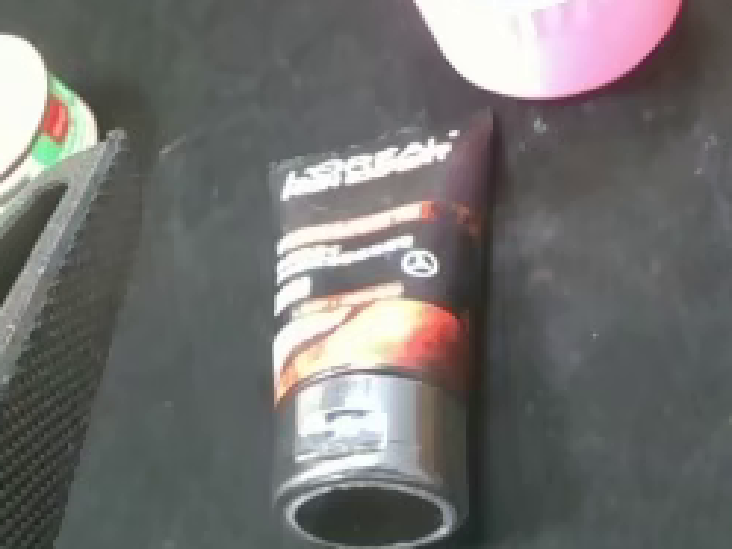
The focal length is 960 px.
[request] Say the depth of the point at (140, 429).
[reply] 30.3cm
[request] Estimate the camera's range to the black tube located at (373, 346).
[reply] 23.8cm
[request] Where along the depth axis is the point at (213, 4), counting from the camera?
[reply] 36.1cm
